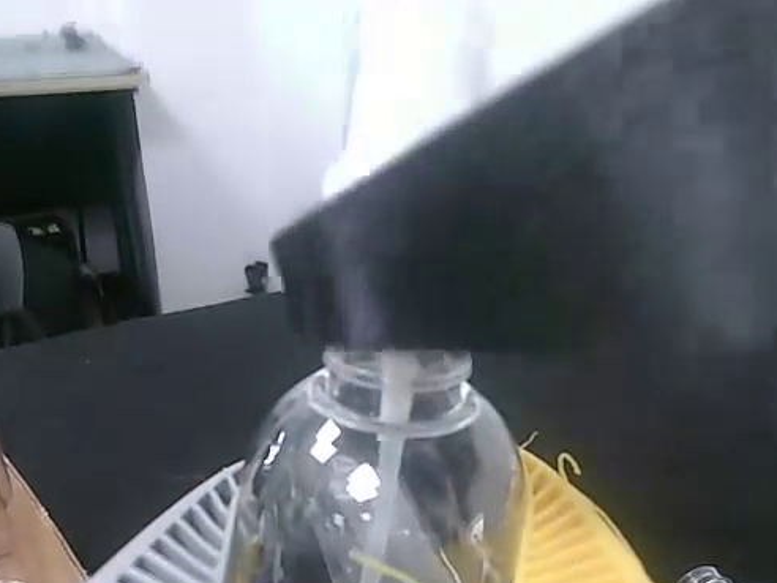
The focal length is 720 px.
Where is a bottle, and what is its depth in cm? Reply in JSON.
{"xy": [340, 542], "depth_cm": 10.0}
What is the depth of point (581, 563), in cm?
9.8
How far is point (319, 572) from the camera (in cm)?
10.1
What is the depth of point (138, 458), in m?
0.377
